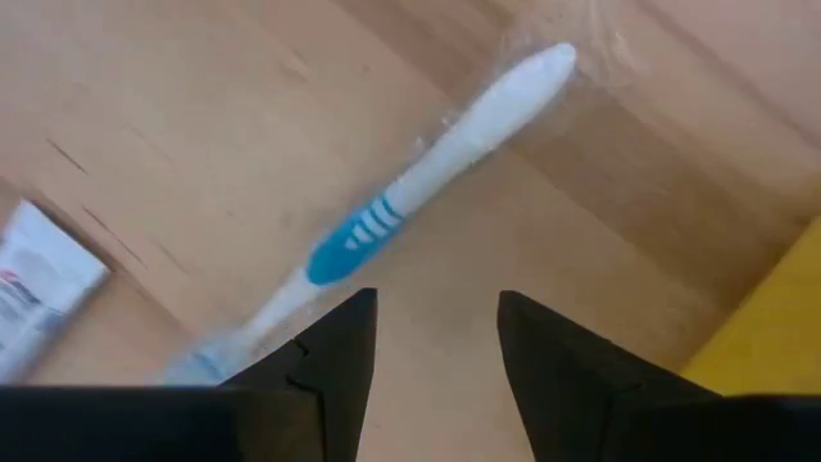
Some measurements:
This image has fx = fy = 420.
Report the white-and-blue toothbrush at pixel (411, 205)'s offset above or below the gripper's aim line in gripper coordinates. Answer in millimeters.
up by 22 millimeters

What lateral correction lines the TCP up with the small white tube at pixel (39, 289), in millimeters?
left by 131 millimeters

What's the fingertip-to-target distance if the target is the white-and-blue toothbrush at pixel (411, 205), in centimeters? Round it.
around 3 centimeters

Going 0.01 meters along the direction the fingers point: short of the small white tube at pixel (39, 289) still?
yes

